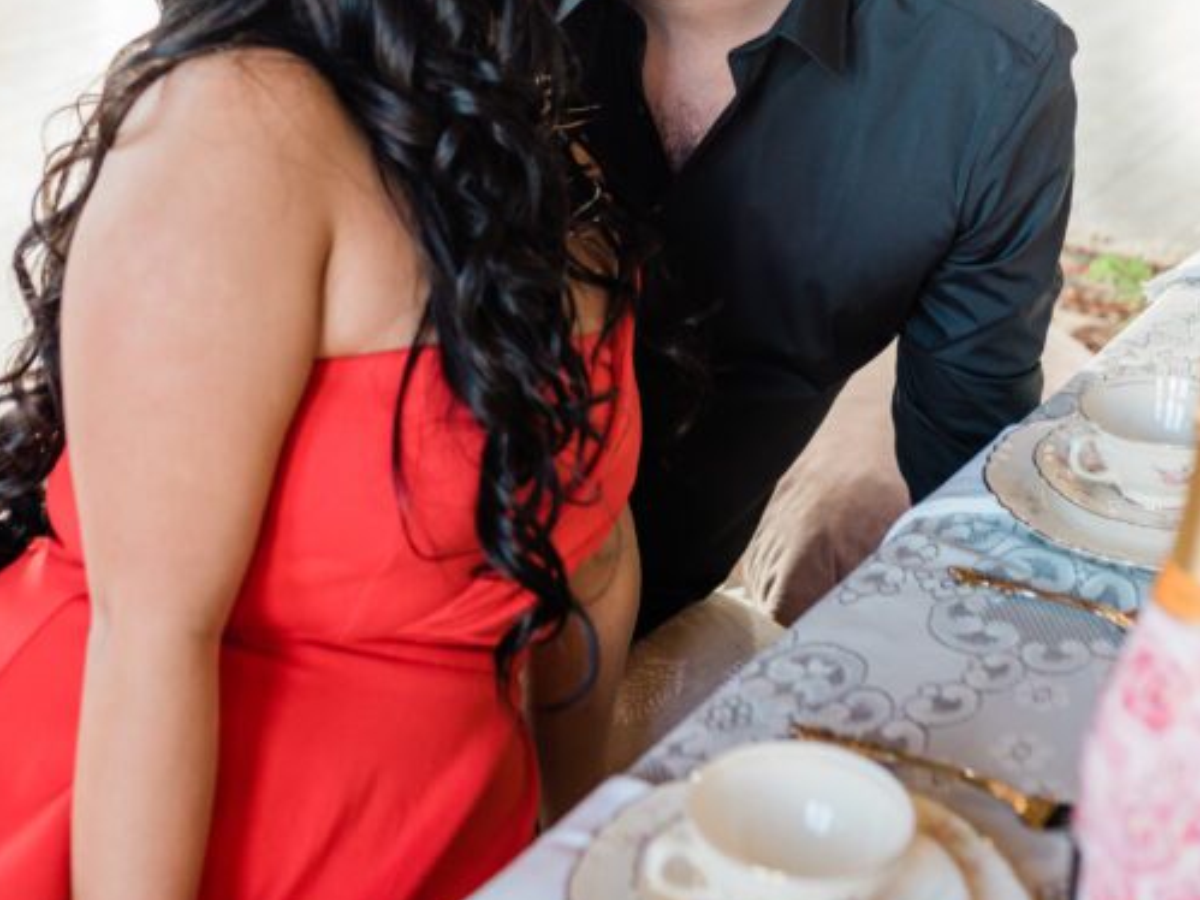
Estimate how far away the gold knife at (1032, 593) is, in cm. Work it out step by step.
Edges: (948, 570), (1134, 622)
True size parallel to the image plane ~ 10.5 cm
Size in the image = sqrt((1134 - 948)**2 + (622 - 570)**2) = 193 px
Focal length ~ 2330 px
Depth = focal length * true size / size in the image = 2330 * 10.5 / 193 = 126.8 cm
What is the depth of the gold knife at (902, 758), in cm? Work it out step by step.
Edges: (791, 727), (1070, 822)
True size parallel to the image plane ~ 13.4 cm
Size in the image = sqrt((1070 - 791)**2 + (822 - 727)**2) = 295 px
Depth = focal length * true size / size in the image = 2330 * 13.4 / 295 = 105.8 cm
